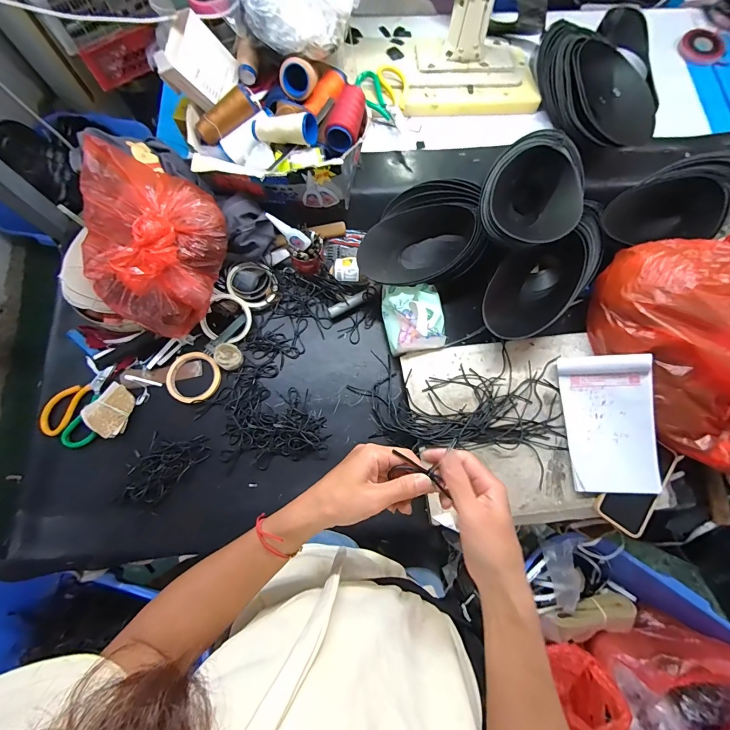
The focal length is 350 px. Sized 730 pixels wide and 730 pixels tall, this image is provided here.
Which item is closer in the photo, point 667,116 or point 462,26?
point 462,26

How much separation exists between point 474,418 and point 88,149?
739 mm

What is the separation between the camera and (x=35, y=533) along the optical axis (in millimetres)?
582

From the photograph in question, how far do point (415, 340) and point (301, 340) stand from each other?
22.2 cm

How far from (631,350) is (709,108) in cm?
64.3

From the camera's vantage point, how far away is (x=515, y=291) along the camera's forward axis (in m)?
0.656

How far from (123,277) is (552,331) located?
0.734 metres

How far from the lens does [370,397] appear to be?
651 mm

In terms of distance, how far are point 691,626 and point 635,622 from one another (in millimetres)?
119

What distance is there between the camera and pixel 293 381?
660 mm

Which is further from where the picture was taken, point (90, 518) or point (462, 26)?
point (462, 26)

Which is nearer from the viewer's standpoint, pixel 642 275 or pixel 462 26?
pixel 642 275

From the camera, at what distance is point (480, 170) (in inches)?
27.61

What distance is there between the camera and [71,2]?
1064mm

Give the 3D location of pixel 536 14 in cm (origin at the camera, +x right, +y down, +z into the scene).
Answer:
(36.5, -74.8, 75.2)

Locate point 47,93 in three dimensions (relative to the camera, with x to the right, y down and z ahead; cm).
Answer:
(-147.6, -126.0, 163.7)

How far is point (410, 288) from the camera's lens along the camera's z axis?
62.8 centimetres

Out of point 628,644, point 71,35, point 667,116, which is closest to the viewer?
point 628,644

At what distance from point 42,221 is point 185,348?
14.82 inches

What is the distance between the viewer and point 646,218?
2.249ft

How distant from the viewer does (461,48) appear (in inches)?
28.21

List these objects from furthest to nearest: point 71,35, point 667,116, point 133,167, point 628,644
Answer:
point 71,35 → point 667,116 → point 628,644 → point 133,167

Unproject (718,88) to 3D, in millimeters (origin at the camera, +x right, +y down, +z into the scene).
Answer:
(777, -606, 774)
